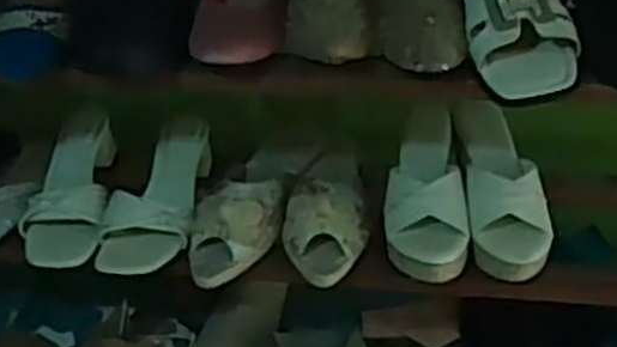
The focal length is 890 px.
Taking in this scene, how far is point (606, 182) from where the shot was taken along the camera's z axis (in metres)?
0.997

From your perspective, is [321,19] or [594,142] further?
[594,142]

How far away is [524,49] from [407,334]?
49.8cm

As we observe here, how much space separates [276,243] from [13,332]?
437 mm

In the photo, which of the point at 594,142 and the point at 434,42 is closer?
the point at 434,42

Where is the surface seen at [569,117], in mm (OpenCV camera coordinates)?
(279, -59, 959)

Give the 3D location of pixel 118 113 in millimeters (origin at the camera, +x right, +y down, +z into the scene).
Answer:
(-233, -74, 1087)

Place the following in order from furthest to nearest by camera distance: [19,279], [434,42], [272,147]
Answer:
[19,279] > [272,147] > [434,42]

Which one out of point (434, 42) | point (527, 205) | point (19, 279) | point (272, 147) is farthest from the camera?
point (19, 279)

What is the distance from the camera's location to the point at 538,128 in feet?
3.223

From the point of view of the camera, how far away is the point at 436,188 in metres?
0.899

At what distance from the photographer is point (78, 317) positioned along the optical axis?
125.1 cm

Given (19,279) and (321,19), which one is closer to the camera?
(321,19)

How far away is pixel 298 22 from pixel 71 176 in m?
0.378

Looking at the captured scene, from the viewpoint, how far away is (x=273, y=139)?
1093 mm

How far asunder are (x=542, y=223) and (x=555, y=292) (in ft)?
0.231

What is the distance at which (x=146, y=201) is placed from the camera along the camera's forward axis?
37.65 inches

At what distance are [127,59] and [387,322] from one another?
1.824ft

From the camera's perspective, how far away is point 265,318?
1.083 m

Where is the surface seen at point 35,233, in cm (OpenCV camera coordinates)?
(-29.0, 6.4, 94.2)

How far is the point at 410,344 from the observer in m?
1.128

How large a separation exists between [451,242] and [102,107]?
464 millimetres

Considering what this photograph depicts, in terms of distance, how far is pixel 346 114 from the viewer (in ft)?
3.669
